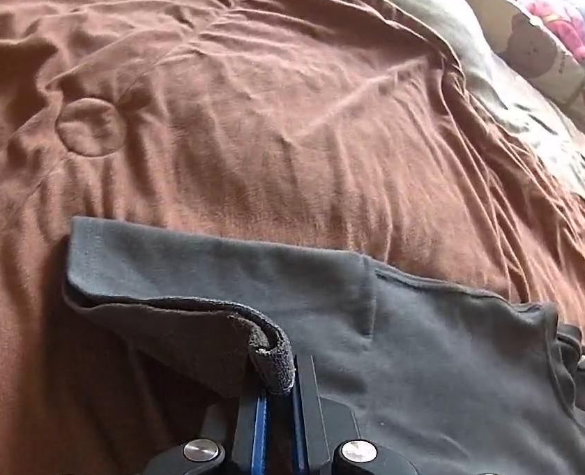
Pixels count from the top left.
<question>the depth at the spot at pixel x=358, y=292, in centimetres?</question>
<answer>29.5 cm</answer>
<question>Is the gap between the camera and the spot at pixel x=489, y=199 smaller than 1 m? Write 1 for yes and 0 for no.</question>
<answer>1</answer>
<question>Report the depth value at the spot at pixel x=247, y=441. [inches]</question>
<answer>3.2 in</answer>
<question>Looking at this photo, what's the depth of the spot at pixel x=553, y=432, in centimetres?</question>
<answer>31.8 cm</answer>
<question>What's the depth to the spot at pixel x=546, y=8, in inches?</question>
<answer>45.7 in</answer>
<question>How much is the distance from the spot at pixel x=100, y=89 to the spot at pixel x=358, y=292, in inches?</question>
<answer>9.6 in</answer>
